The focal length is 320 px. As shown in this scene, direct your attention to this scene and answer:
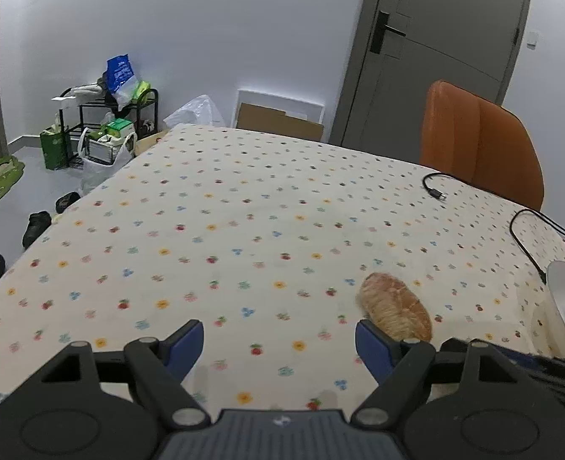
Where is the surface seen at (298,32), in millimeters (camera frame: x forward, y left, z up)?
(1320, -76, 970)

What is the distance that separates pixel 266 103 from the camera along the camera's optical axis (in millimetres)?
1520

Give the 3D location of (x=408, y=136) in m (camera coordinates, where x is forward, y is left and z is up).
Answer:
(1.532, -0.671, 0.506)

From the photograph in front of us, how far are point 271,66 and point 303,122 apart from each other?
1.112 ft

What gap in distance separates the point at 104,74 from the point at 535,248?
1898mm

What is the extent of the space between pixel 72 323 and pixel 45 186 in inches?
74.22

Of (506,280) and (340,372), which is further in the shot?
(506,280)

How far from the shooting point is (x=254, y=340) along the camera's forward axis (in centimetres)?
17.5

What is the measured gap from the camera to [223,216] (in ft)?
0.877

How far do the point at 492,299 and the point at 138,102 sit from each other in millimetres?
1665

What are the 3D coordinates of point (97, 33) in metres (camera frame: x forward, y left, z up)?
(1.338, 1.078, 1.182)

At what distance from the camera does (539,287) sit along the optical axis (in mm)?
268

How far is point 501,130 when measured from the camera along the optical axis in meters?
0.586

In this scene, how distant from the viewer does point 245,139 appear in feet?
1.385

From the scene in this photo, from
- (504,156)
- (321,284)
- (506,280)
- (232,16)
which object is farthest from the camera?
(232,16)

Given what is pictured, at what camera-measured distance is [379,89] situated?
55.83 inches

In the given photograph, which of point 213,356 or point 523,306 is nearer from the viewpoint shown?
point 213,356

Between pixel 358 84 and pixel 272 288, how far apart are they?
1.488 m

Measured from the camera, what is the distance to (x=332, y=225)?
0.285m

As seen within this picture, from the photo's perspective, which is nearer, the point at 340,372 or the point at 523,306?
the point at 340,372

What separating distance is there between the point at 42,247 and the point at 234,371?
0.590 ft

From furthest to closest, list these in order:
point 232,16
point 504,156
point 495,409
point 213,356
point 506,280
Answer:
point 232,16
point 504,156
point 506,280
point 213,356
point 495,409

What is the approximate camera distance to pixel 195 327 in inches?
4.87
